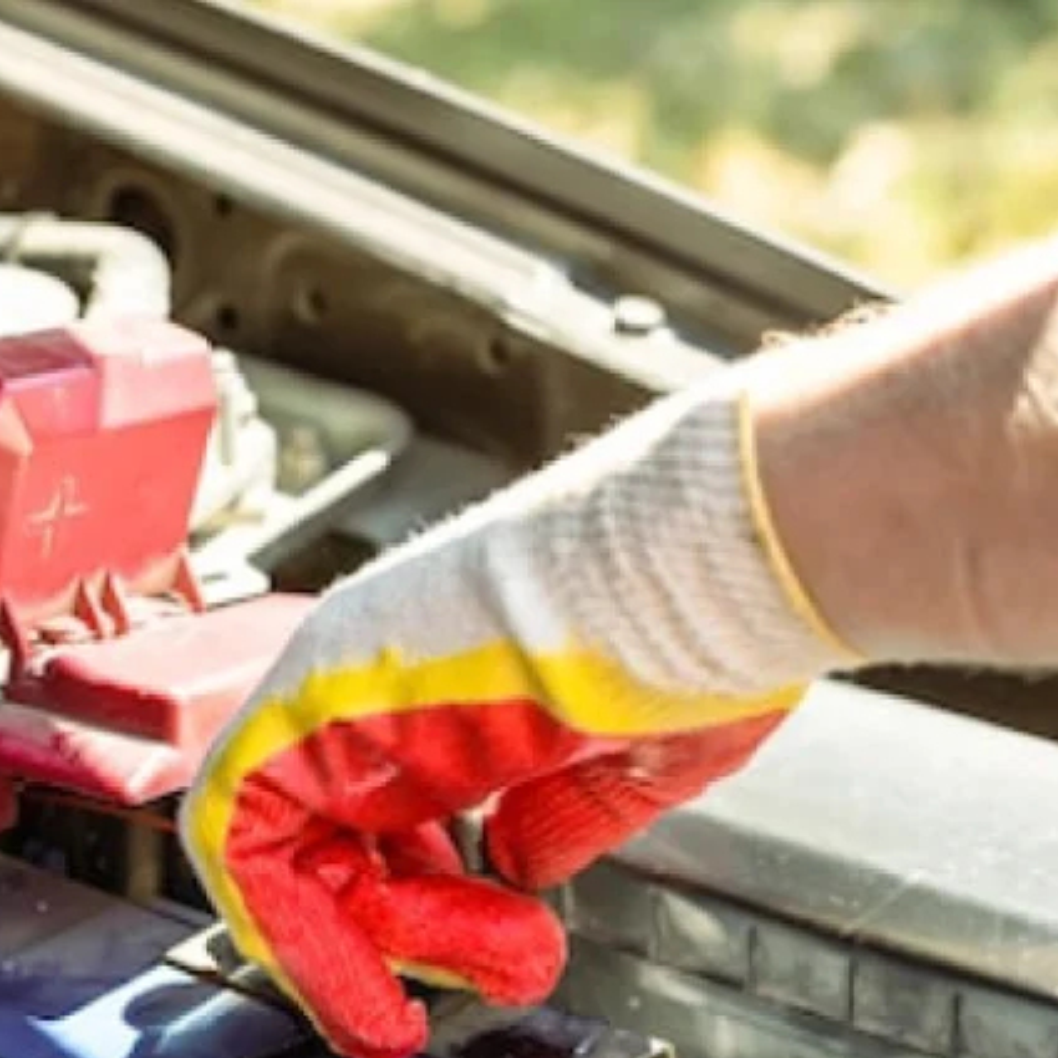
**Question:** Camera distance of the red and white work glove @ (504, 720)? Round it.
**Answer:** roughly 4 ft

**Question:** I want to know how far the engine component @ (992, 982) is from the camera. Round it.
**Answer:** roughly 4 ft

